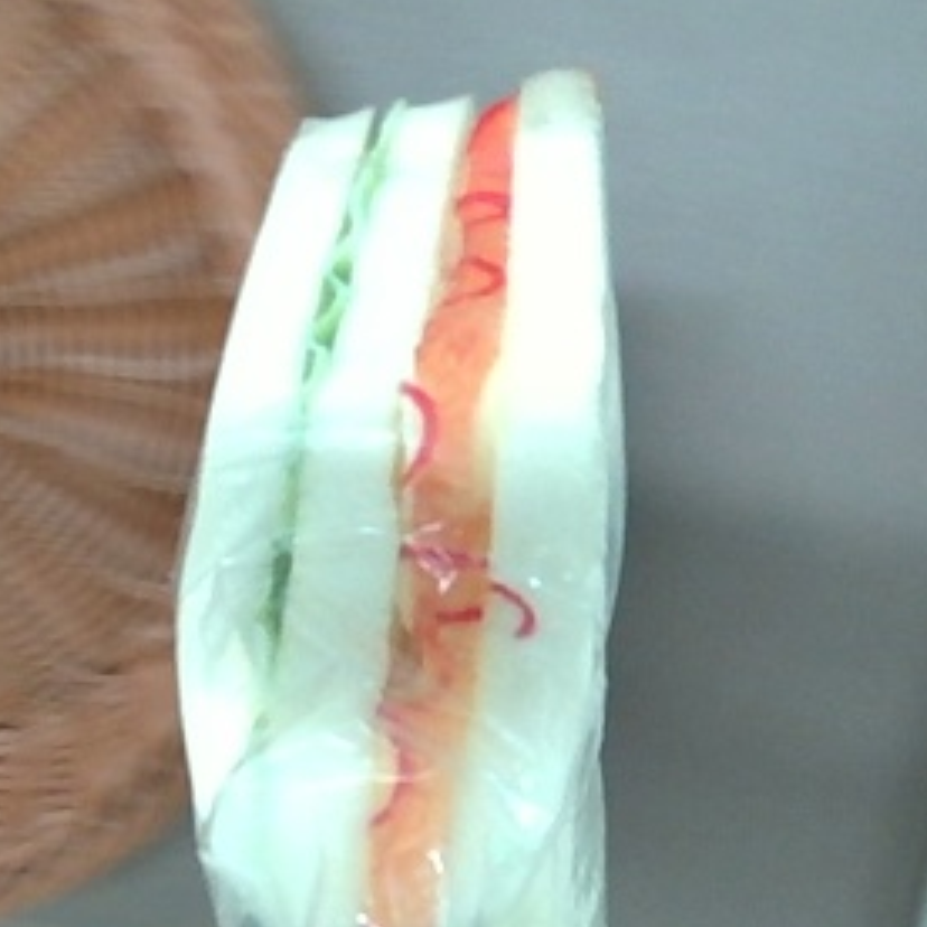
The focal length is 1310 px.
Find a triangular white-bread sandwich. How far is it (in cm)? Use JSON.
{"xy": [404, 535], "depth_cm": 14.5}
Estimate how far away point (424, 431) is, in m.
0.15
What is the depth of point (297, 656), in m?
0.14
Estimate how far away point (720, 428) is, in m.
0.34
